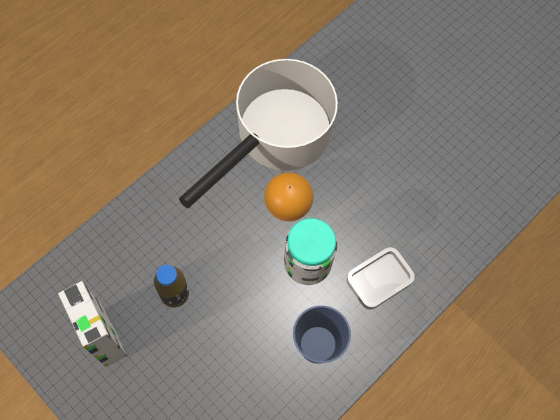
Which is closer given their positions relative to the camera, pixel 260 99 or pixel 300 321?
pixel 300 321

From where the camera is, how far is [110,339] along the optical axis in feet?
3.435

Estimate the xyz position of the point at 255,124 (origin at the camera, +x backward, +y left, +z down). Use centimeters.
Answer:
(-132.2, 4.4, -15.2)

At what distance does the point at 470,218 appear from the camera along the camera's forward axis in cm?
126.9

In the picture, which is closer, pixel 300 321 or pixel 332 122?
pixel 300 321

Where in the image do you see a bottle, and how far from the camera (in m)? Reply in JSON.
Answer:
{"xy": [171, 285], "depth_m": 1.117}

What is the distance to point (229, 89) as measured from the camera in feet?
7.205

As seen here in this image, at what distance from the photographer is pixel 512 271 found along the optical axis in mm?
2008

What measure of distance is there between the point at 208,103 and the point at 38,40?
0.563 metres

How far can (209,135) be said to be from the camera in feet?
4.319

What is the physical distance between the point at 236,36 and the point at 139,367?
1354 millimetres

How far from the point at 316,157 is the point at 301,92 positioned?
0.459 feet

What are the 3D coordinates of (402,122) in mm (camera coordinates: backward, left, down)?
(-1335, -222, -158)

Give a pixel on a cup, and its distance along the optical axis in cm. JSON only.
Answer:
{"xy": [321, 334], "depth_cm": 118.5}

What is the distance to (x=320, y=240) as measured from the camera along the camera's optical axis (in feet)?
3.698

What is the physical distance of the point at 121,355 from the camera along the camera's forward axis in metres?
1.149

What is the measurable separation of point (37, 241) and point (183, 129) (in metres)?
0.515

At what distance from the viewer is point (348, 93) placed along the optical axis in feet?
4.445

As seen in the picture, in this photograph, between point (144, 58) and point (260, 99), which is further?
point (144, 58)
